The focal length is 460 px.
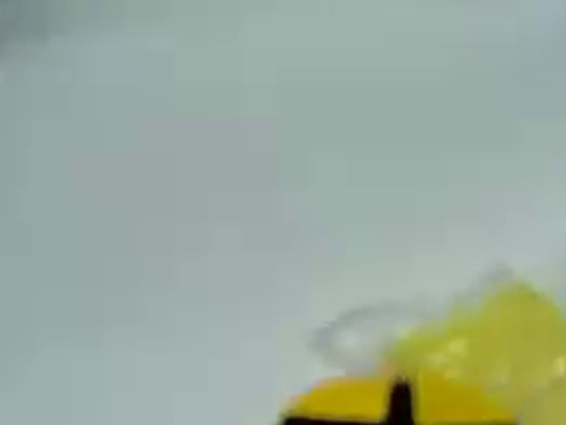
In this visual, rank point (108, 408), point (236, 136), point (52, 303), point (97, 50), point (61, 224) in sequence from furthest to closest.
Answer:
point (97, 50) → point (236, 136) → point (61, 224) → point (52, 303) → point (108, 408)

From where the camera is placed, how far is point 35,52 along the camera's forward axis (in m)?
0.263

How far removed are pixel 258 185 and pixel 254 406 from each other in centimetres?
10.7

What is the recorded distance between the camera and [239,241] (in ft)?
0.650

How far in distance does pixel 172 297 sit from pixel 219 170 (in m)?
0.073

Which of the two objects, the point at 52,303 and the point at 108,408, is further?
the point at 52,303

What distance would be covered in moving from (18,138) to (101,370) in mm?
137

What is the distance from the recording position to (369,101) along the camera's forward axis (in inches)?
11.08

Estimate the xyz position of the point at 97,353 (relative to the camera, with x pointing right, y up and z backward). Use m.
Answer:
(-0.073, -0.053, -0.156)

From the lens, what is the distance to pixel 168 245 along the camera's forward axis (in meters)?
0.191

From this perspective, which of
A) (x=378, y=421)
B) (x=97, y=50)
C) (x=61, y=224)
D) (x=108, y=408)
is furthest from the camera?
(x=97, y=50)

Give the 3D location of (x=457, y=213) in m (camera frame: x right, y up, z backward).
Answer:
(0.093, -0.002, -0.227)

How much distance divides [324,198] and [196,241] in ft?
0.222

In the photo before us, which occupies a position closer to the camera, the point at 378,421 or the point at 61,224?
the point at 378,421

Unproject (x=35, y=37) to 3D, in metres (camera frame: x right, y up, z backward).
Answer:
(-0.189, 0.115, -0.274)

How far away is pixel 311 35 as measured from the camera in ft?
1.073

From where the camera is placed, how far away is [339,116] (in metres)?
0.266

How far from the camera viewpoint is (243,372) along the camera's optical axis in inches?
6.32

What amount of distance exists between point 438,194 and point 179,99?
158mm

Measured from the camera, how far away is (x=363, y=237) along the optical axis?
8.22 inches

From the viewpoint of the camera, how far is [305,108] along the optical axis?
0.267m

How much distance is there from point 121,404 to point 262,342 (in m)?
0.061

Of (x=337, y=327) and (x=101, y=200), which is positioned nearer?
(x=337, y=327)
